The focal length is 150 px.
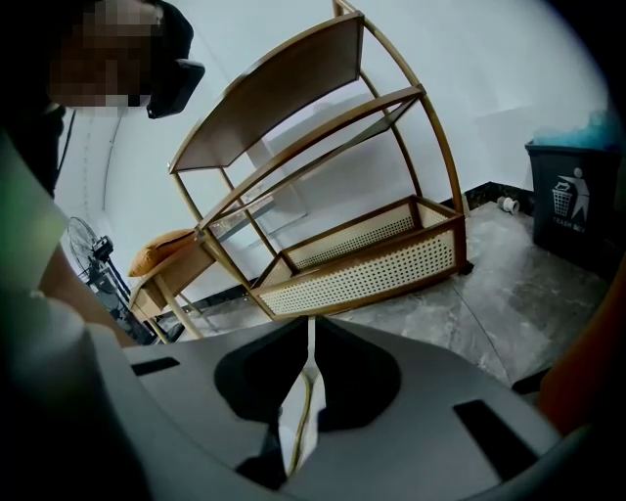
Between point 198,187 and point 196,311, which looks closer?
point 198,187

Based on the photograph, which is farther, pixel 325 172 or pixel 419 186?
pixel 325 172

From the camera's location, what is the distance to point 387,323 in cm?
33.5

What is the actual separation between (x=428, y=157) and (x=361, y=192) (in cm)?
32.0

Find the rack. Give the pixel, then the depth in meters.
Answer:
[362,259], 0.327 meters

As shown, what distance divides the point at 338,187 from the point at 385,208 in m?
0.201

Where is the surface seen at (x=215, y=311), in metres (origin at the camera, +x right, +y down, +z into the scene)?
(-0.750, 0.500, 0.963)

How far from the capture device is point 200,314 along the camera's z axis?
1081 mm

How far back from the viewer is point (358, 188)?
543 mm

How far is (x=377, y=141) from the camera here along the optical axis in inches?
17.85

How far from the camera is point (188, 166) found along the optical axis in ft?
1.189

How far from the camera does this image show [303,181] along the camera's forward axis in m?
0.566

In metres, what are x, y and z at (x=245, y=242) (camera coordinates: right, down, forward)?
(-0.353, -0.024, 0.726)

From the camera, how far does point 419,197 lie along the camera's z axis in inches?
17.24

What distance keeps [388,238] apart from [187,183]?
129.9cm

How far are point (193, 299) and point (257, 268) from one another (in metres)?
0.991

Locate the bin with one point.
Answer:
(572, 201)

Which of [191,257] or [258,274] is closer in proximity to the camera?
[191,257]

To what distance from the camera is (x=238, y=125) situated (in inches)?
13.36
